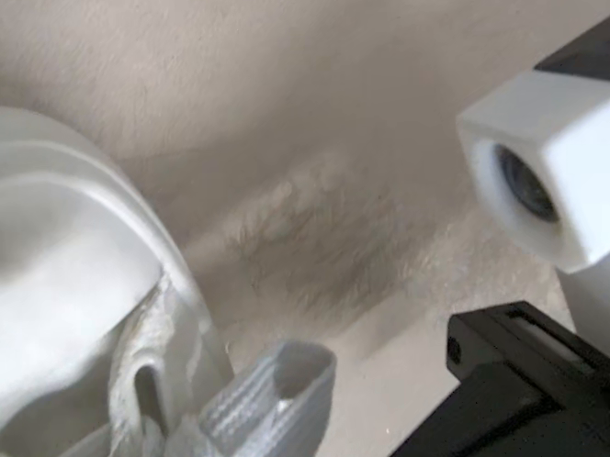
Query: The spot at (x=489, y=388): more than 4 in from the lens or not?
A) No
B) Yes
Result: B
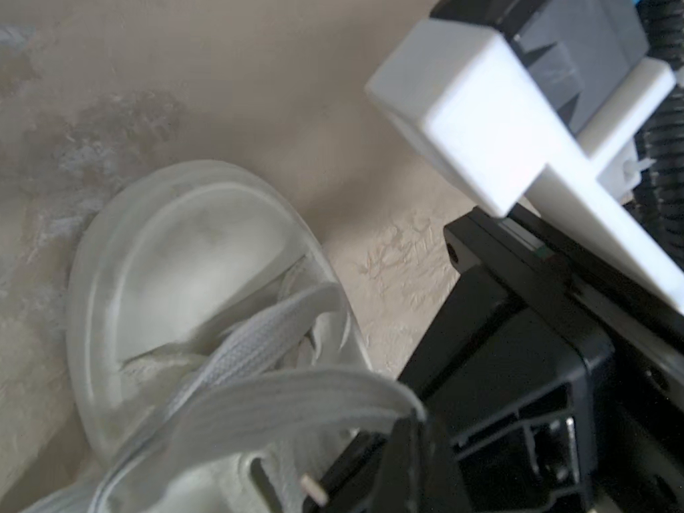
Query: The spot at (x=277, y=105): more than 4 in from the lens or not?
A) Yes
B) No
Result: A
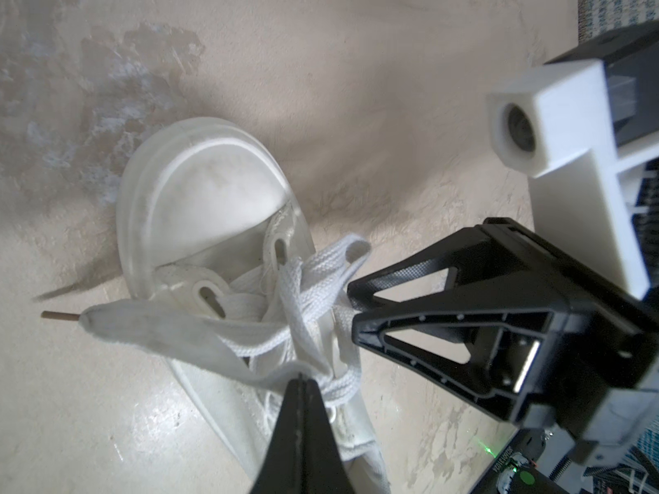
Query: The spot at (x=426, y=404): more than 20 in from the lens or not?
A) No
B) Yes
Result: A
